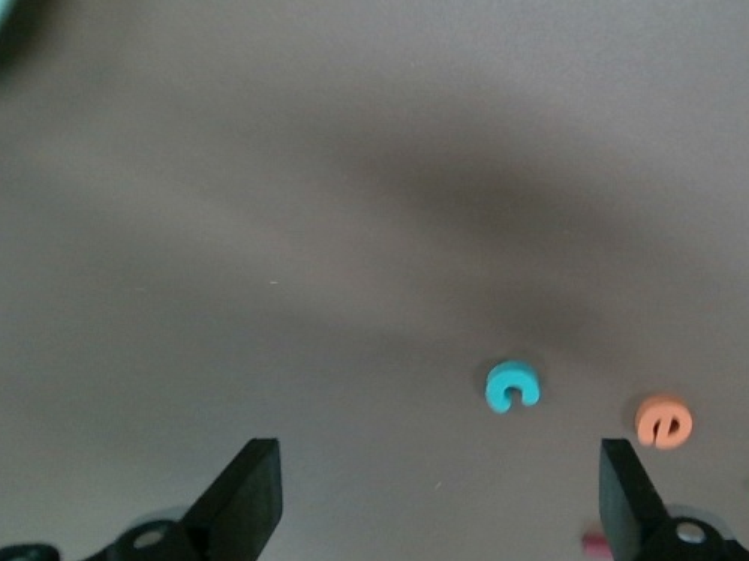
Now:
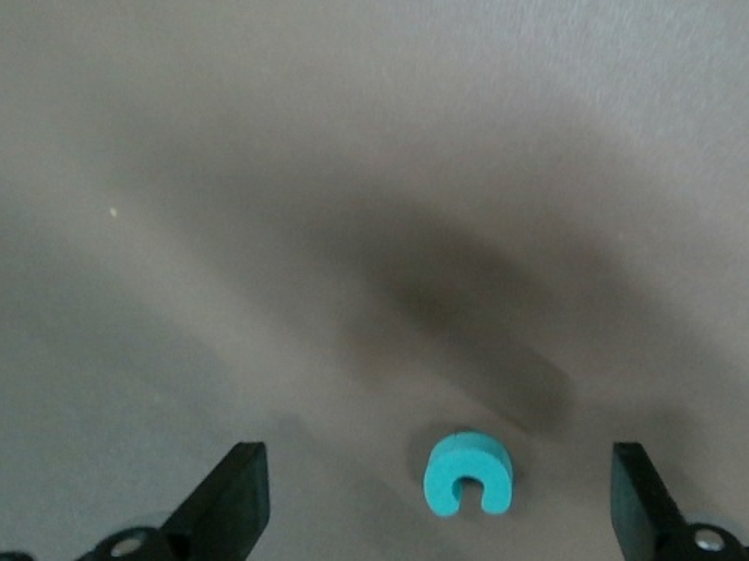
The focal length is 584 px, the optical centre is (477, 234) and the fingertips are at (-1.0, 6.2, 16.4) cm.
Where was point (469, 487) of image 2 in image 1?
[513, 393]
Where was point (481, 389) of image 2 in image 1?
[511, 320]
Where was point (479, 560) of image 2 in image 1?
[528, 433]
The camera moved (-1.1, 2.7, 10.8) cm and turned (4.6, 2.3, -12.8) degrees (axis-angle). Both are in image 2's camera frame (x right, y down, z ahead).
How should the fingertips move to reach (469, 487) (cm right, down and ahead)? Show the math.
Match in image 1: (513, 393)
Lens distortion: small
Corrected for the turn = (513, 393) rotated by (-4.6, -2.3, 12.8) degrees = (448, 446)
Parallax in y = 446 - 487 = -41 px
Pixels from centre = 446 - 234 = 212 px
Depth = (focal length × move down - pixels from centre × move ahead) / parallax = (584 × 2.7 - 212 × 10.8) / (-41) = (1576.8 - 2289.6) / (-41) = -712.8 / (-41) = 17.4 cm
Right of the camera = (x - centre x) × depth / focal length = (469 - 477) × 17.4 / 584 = -0.2 cm
Down from the camera = (y - centre y) × depth / focal length = (487 - 234) × 17.4 / 584 = 7.5 cm
From the fingertips = (right, down, depth) - fingertips = (-0.2, 7.5, 17.4) - (-1.0, 6.2, 16.4) = (0.8, 1.3, 1.0) cm
Between the fingers? maybe
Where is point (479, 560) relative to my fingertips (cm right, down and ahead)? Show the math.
Match in image 1: (528, 433)
Lens distortion: small
Corrected for the turn = (528, 433) rotated by (-4.6, -2.3, 12.8) degrees = (454, 490)
Parallax in y = 490 - 560 = -70 px
Pixels from centre = 490 - 234 = 256 px
Depth = (focal length × move down - pixels from centre × move ahead) / parallax = (584 × 2.7 - 256 × 10.8) / (-70) = (1576.8 - 2764.8) / (-70) = -1188 / (-70) = 17.0 cm
Right of the camera = (x - centre x) × depth / focal length = (479 - 477) × 17.0 / 584 = 0.1 cm
Down from the camera = (y - centre y) × depth / focal length = (560 - 234) × 17.0 / 584 = 9.5 cm
From the fingertips = (right, down, depth) - fingertips = (0.1, 9.5, 17.0) - (-1.0, 6.2, 16.4) = (1.1, 3.3, 0.6) cm
Between the fingers? no
